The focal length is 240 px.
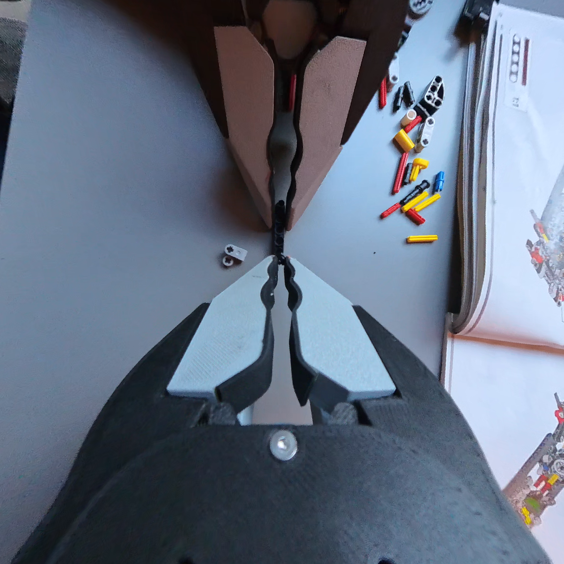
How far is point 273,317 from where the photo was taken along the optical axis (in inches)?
6.92

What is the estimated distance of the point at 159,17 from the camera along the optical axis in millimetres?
170

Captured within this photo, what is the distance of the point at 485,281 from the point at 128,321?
0.249 metres

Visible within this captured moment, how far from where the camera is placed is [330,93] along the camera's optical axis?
0.367ft

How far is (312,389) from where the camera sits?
0.070m

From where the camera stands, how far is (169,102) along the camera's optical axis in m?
0.171

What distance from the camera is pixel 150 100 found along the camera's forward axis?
0.169 m

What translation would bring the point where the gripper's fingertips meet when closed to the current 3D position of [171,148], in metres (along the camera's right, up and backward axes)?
(-0.079, 0.082, -0.018)

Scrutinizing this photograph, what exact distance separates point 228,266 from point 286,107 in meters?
0.128

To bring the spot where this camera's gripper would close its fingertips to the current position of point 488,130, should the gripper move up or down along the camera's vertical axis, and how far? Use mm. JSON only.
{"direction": "up", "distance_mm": 97}

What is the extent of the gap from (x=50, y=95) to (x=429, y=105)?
0.895 feet

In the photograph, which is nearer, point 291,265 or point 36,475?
point 291,265

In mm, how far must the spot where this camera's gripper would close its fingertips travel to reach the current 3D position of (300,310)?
66

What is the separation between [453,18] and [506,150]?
0.119 m

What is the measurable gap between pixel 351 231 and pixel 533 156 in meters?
0.150

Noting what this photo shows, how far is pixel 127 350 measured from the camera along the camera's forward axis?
0.166 metres

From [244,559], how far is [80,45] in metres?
0.279

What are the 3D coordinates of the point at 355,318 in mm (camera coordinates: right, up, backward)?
(28, -14, -89)

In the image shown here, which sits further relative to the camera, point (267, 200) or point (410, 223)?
point (410, 223)

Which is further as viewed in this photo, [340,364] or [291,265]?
[291,265]

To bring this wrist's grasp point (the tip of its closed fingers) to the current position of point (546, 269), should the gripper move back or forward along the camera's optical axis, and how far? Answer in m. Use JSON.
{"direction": "forward", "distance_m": 0.022}

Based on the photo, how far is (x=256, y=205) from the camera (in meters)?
0.158

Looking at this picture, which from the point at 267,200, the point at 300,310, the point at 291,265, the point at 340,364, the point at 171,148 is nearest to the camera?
the point at 340,364

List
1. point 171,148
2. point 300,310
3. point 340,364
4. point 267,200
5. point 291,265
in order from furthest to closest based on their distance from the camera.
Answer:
1. point 171,148
2. point 267,200
3. point 291,265
4. point 300,310
5. point 340,364

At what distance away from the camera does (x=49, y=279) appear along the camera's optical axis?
0.532ft

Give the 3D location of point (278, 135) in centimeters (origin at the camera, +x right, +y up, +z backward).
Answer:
(-0.2, 11.0, -17.8)

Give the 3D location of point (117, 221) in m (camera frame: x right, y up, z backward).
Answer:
(-0.116, 0.043, -0.167)
